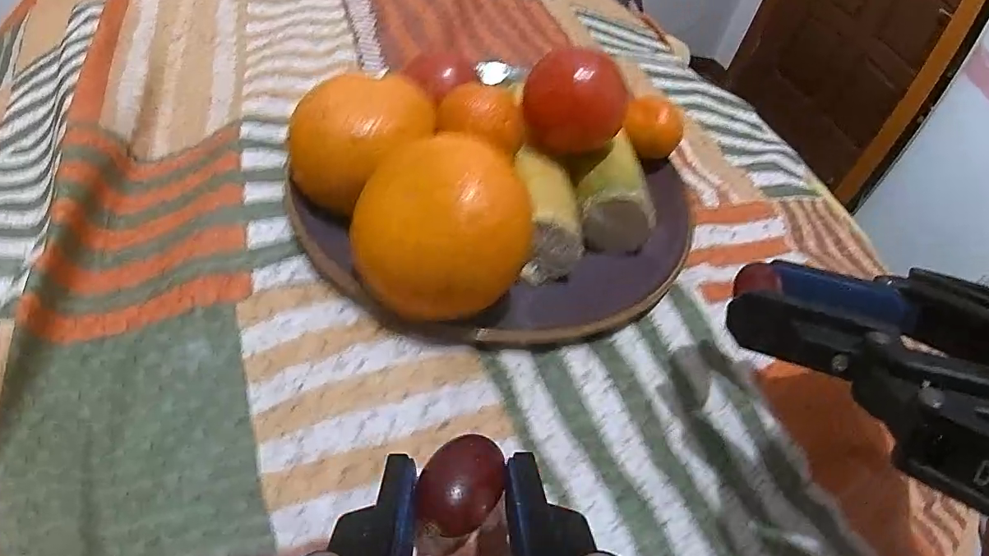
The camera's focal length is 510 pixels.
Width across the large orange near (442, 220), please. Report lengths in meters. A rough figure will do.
0.06 m
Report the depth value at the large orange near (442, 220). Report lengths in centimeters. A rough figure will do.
15 cm
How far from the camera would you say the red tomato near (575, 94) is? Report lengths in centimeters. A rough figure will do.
18 cm
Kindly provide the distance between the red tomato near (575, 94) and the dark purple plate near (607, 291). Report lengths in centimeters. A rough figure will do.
8 cm
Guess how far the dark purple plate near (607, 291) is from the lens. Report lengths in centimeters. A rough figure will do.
20 cm
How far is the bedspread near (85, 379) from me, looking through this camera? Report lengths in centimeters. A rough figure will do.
15 cm
